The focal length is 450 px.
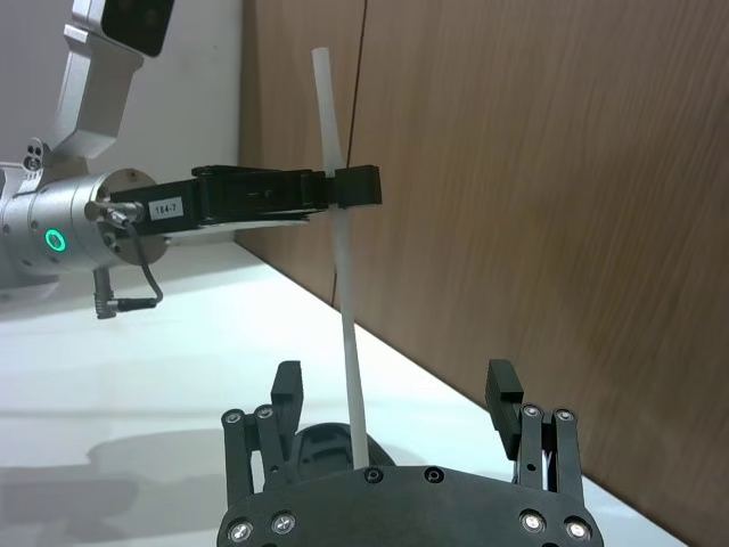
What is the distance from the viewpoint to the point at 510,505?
103mm

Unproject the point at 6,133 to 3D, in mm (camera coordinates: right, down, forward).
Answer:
(-571, -222, 702)

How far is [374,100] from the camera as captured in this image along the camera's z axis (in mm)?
606

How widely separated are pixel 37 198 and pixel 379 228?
0.439 metres

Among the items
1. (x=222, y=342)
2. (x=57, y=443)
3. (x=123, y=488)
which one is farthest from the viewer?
(x=222, y=342)

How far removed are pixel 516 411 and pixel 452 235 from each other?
0.399 meters

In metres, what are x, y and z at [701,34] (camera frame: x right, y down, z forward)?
(0.246, -0.176, 0.326)

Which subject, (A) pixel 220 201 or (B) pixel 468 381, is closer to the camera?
(A) pixel 220 201

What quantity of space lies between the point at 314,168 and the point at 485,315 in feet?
1.257

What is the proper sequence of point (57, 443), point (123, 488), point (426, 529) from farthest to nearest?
point (57, 443) > point (123, 488) > point (426, 529)

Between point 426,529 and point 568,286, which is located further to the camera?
point 568,286

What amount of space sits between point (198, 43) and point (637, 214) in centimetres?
78.4

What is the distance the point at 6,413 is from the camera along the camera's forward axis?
1.477 feet

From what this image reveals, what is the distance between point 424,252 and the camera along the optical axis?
57.8cm

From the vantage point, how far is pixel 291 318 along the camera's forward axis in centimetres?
69.7

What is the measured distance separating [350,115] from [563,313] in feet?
1.321

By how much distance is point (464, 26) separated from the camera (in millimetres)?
481

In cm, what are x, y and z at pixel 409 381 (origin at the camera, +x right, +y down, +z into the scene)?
(5.5, 13.9, 57.7)

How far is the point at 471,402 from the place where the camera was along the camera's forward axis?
55.1 cm

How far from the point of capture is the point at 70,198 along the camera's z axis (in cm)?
23.9

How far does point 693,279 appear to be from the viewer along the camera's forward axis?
355 mm

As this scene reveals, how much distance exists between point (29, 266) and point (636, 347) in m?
0.467
